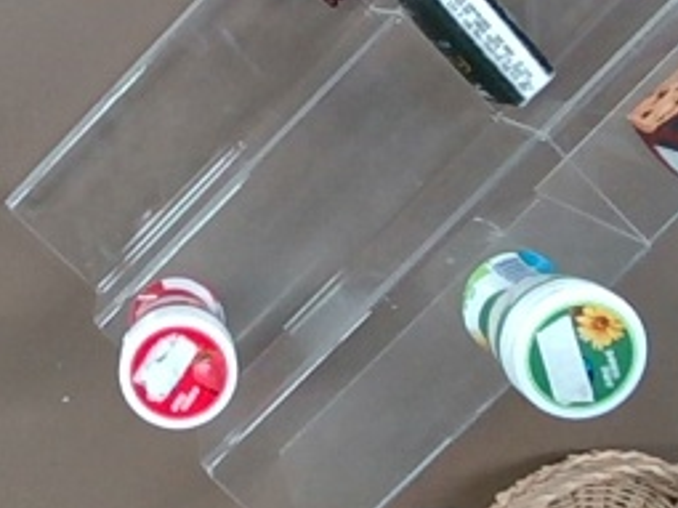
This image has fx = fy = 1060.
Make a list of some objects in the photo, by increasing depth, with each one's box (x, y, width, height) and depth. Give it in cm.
- white green lidded container: [463, 250, 186, 170]; 37.9 cm
- white green lidded container: [120, 277, 119, 151]; 43.1 cm

